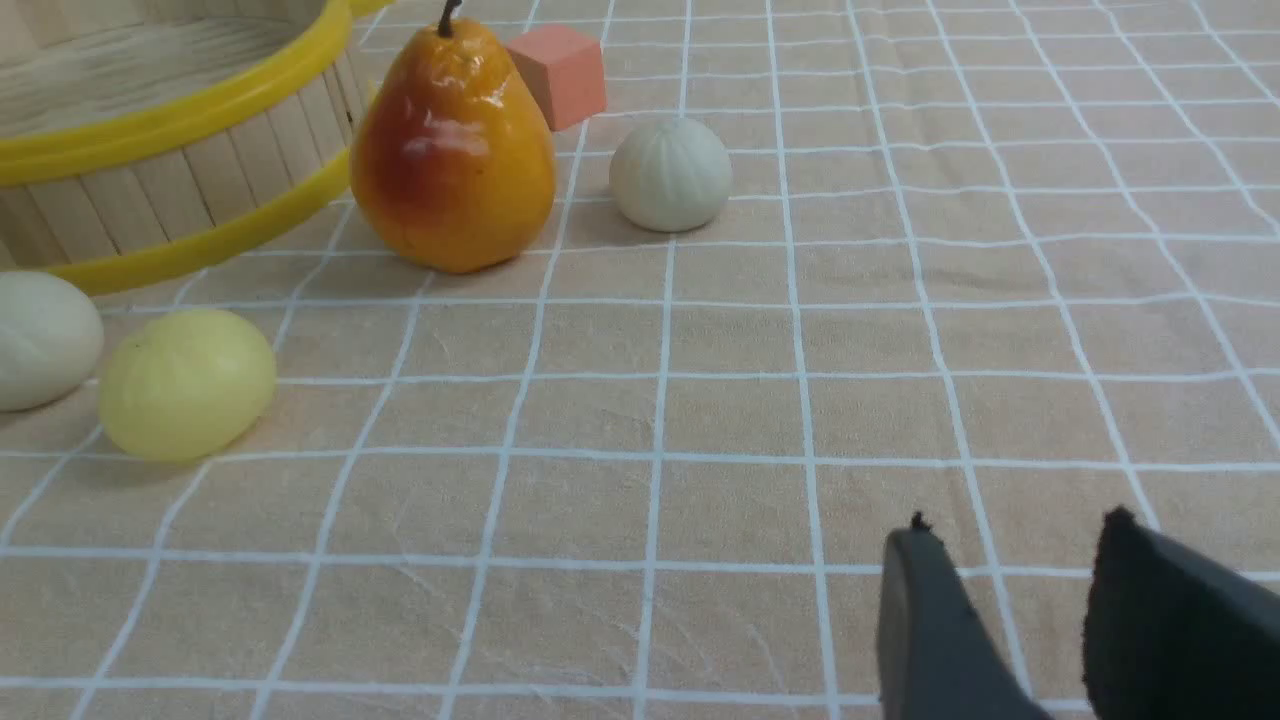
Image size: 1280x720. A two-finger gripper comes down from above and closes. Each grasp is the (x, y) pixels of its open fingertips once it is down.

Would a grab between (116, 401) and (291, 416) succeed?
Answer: Yes

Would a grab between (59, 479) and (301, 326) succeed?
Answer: Yes

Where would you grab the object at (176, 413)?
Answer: [[98, 462], [293, 354]]

